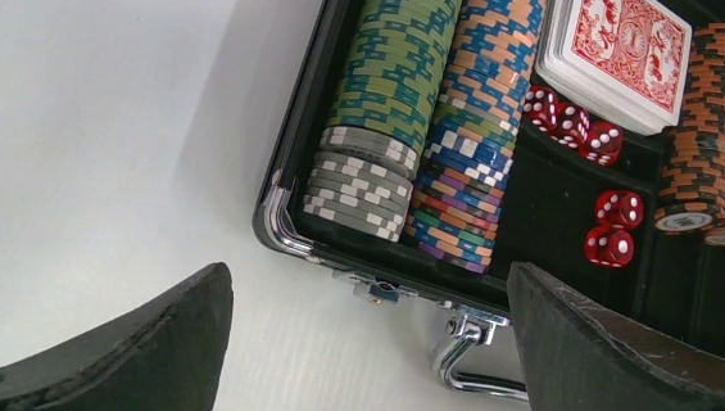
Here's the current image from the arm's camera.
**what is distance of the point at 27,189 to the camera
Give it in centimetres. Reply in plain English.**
The estimated depth of the point at 27,189 from the camera is 19.2 cm.

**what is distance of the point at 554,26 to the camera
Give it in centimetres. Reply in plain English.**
The estimated depth of the point at 554,26 from the camera is 27.0 cm.

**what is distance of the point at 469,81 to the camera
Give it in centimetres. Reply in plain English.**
The estimated depth of the point at 469,81 from the camera is 22.7 cm.

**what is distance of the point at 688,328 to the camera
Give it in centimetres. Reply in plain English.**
The estimated depth of the point at 688,328 from the camera is 29.8 cm.

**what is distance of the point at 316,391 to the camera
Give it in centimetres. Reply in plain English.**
The estimated depth of the point at 316,391 from the camera is 22.8 cm.

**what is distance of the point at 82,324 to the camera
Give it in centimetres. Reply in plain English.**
The estimated depth of the point at 82,324 from the camera is 19.5 cm.

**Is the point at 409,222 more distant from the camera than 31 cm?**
No

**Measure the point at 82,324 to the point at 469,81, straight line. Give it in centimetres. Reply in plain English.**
The Euclidean distance from the point at 82,324 to the point at 469,81 measures 17.3 cm.

